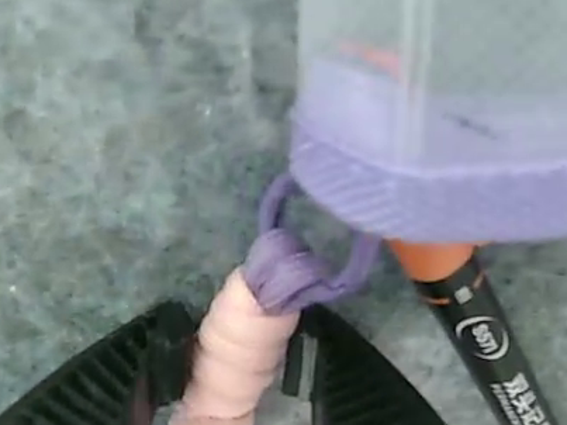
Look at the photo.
sensor-to-orange pen at pixel 502,376 distance (centimeters): 12
depth reading for the spot at 62,231 (centimeters): 11
the spot at 232,130 z-depth (centimeters): 10
